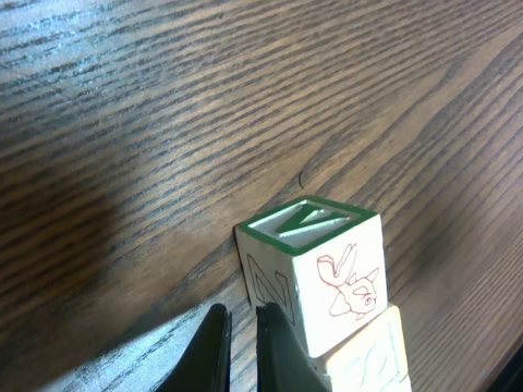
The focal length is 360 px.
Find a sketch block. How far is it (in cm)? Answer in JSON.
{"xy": [308, 243], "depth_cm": 8.9}
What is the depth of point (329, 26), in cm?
11.2
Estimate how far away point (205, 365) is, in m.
0.063
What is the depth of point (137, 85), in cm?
8.6
